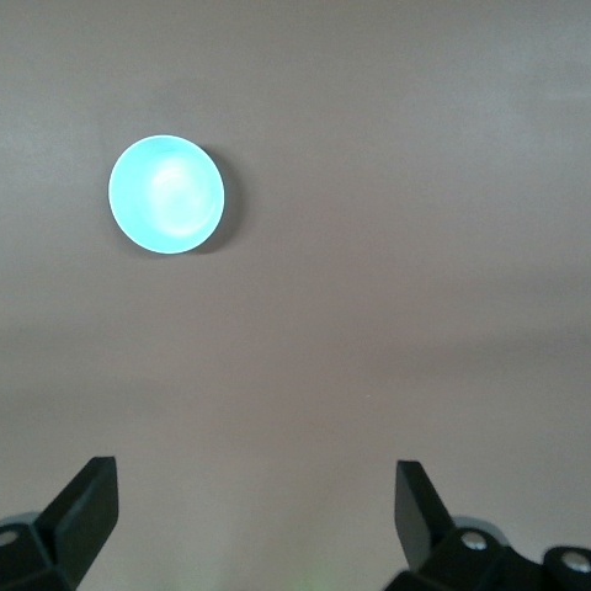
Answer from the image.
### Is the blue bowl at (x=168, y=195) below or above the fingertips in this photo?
Above

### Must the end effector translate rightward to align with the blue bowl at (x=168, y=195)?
No

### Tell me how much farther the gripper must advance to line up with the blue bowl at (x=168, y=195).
38.6 cm

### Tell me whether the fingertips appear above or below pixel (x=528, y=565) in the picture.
Above

